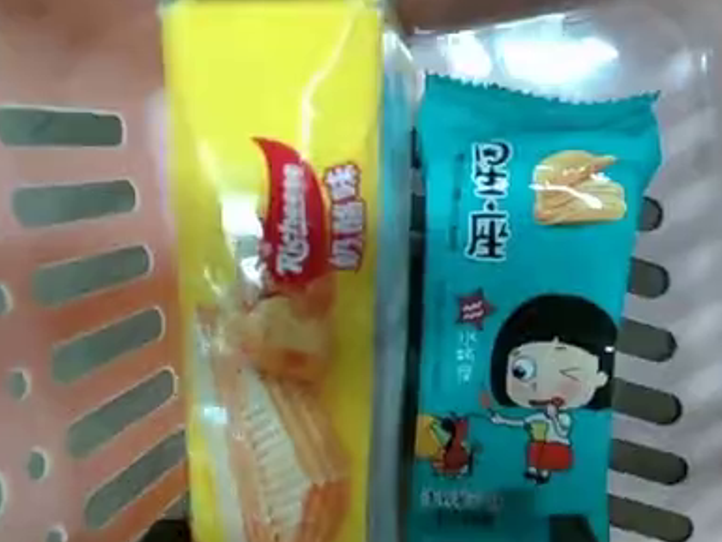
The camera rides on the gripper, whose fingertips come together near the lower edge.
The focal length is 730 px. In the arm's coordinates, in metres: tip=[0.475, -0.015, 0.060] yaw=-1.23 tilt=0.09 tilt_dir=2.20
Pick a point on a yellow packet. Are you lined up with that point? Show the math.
Yellow packet: pixel (284, 368)
Spot straight below the gripper: (376, 531)
Error right in the image ≈ -0.006 m
Error up in the image ≈ 0.048 m
Image right, in the arm's axes = (cos(yaw), sin(yaw)) = (cos(-1.23), sin(-1.23)) = (0.334, -0.942)
Image up, in the arm's axes = (-sin(yaw), cos(yaw)) = (0.942, 0.334)
Move = error right × image right + error up × image up = -0.006 × (0.334, -0.942) + 0.048 × (0.942, 0.334) = (0.043, 0.022) m
Target = tip + move = (0.475, -0.015) + (0.043, 0.022) = (0.518, 0.007) m
Distance to move = √(0.043² + 0.022²) = 0.048 m
Lined up (within 0.02 m)? 0.048 ≥ 0.02, so no
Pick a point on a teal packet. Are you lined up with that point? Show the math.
Teal packet: pixel (537, 349)
Spot straight below the gripper: (376, 531)
Error right in the image ≈ 0.035 m
Error up in the image ≈ 0.035 m
Image right, in the arm's axes = (cos(yaw), sin(yaw)) = (cos(-1.23), sin(-1.23)) = (0.334, -0.942)
Image up, in the arm's axes = (-sin(yaw), cos(yaw)) = (0.942, 0.334)
Move = error right × image right + error up × image up = 0.035 × (0.334, -0.942) + 0.035 × (0.942, 0.334) = (0.045, -0.021) m
Target = tip + move = (0.475, -0.015) + (0.045, -0.021) = (0.520, -0.036) m
Distance to move = √(0.045² + (-0.021)²) = 0.050 m
Lined up (within 0.02 m)? 0.050 ≥ 0.02, so no
